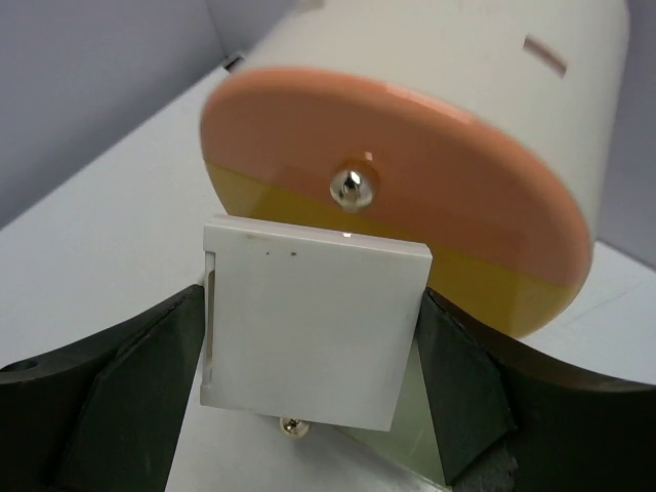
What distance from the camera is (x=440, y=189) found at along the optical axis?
0.560ft

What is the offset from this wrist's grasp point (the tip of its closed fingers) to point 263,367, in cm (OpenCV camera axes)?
(-1.7, 2.5, -0.5)

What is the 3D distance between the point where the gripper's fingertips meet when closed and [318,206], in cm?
8.6

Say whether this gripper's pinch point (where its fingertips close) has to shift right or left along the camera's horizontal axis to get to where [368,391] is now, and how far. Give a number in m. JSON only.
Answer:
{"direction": "right", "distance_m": 0.021}

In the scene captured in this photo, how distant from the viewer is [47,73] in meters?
0.449

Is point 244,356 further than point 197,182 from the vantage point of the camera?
No

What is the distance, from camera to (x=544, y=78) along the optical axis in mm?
170

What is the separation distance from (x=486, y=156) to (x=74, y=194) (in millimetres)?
489

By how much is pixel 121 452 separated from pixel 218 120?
0.165 m

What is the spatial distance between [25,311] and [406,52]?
440 millimetres

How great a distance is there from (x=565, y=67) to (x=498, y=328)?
0.146m

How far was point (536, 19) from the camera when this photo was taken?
0.612ft

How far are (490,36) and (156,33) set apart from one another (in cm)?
49.4

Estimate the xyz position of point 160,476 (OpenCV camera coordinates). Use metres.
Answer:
(-0.044, 0.059, 0.104)

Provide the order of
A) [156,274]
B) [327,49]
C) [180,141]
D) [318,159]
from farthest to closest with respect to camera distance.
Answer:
1. [180,141]
2. [156,274]
3. [318,159]
4. [327,49]

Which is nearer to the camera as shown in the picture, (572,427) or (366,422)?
(572,427)

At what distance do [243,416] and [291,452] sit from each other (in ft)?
0.165

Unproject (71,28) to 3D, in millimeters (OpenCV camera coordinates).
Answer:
(-287, -250, 443)

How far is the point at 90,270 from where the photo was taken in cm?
42.0

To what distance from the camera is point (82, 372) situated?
2.82 inches

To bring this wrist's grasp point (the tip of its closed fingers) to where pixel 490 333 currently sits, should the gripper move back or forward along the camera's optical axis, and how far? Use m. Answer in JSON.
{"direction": "back", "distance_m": 0.051}

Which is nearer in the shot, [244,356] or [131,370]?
[131,370]

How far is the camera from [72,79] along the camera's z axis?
18.55 inches

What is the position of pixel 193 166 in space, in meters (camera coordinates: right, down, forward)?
(-0.162, -0.103, 0.480)

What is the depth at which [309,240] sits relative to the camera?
12.9 centimetres

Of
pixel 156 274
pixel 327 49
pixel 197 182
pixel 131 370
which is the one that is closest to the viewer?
pixel 131 370

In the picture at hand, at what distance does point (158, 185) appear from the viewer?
0.470m
